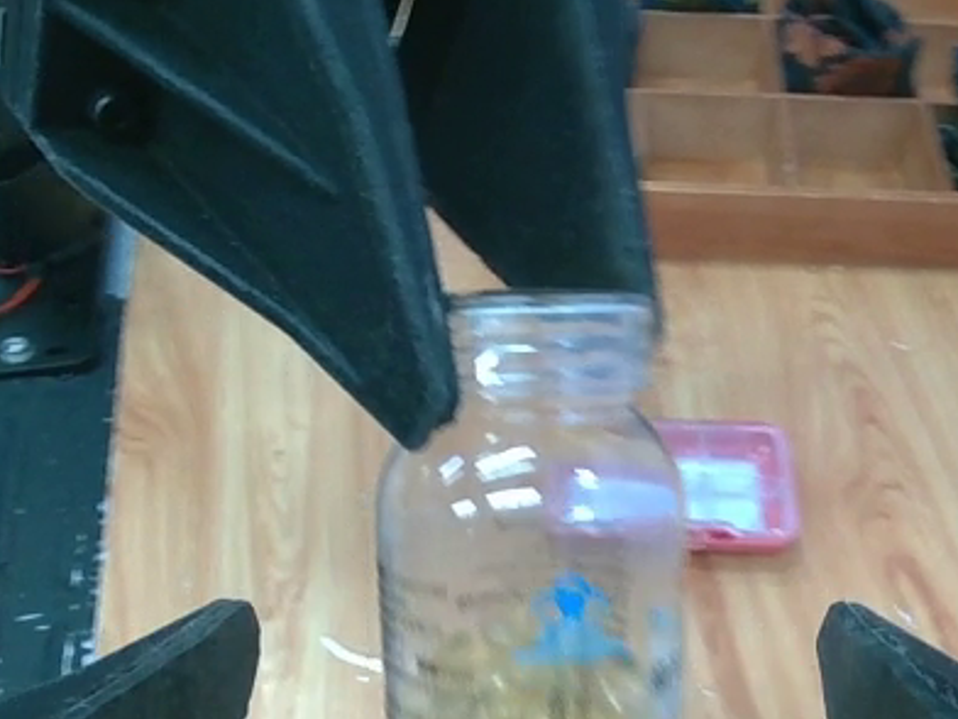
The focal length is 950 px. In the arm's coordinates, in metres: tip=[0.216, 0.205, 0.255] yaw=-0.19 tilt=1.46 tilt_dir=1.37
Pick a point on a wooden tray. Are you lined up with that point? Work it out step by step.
Wooden tray: at (722, 191)
Where the gripper would land if it went straight down: (535, 627)
Gap right in the image ≈ 0.098 m
Gap up in the image ≈ 0.354 m
Image right, in the arm's axes = (cos(yaw), sin(yaw)) = (cos(-0.19), sin(-0.19)) = (0.982, -0.189)
Image up, in the arm's axes = (-sin(yaw), cos(yaw)) = (0.189, 0.982)
Move = gap right · image right + gap up · image up = 0.098 · (0.982, -0.189) + 0.354 · (0.189, 0.982) = (0.163, 0.329) m
New position = tip + move = (0.216, 0.205) + (0.163, 0.329) = (0.379, 0.534) m
Distance to move = √(0.163² + 0.329²) = 0.367 m
Lined up (within 0.02 m)? 0.367 ≥ 0.02, so no
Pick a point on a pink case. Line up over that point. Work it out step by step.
Pink case: at (739, 478)
Where the gripper would land if it went straight down: (535, 627)
Gap right in the image ≈ 0.099 m
Gap up in the image ≈ 0.192 m
Image right, in the arm's axes = (cos(yaw), sin(yaw)) = (cos(-0.19), sin(-0.19)) = (0.982, -0.189)
Image up, in the arm's axes = (-sin(yaw), cos(yaw)) = (0.189, 0.982)
Move = gap right · image right + gap up · image up = 0.099 · (0.982, -0.189) + 0.192 · (0.189, 0.982) = (0.134, 0.170) m
New position = tip + move = (0.216, 0.205) + (0.134, 0.170) = (0.350, 0.375) m
Distance to move = √(0.134² + 0.170²) = 0.216 m
Lined up before moving (within 0.02 m)? 0.216 ≥ 0.02, so no
